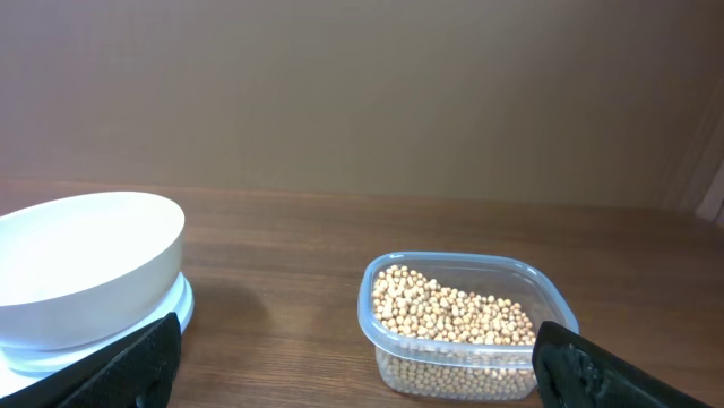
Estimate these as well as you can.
Work out how far left or right the white scale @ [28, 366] is from the claw.
=> The lateral offset of the white scale from the gripper fingertips is 0.239 meters to the left.
Work out how far left or right the glossy white bowl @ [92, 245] is from the claw.
=> The lateral offset of the glossy white bowl from the gripper fingertips is 0.265 meters to the left.
in gripper frame, up/down to the white scale?
=> In the end effector frame, the vertical misalignment between the approach axis and the white scale is 0.145 meters down.
What is the projected distance from the fingertips to the white scale along the approach direction?
=> Along the tool axis, the white scale sits beyond the tool tip by 0.117 meters.
how far till the fingertips are even with the glossy white bowl
=> Ignoring sideways offset, the glossy white bowl is ahead of the fingertips along the gripper's pointing direction by 0.237 meters.
